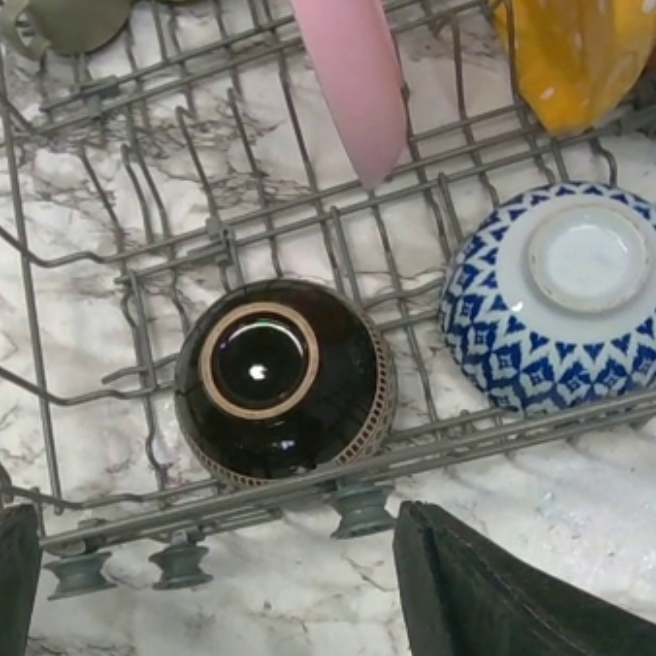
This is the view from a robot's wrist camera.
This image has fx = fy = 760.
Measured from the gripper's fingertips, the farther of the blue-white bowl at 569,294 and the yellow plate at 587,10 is the yellow plate.
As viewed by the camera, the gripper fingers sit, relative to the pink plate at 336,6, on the left.
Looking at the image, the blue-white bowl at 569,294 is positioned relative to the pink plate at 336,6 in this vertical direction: down.
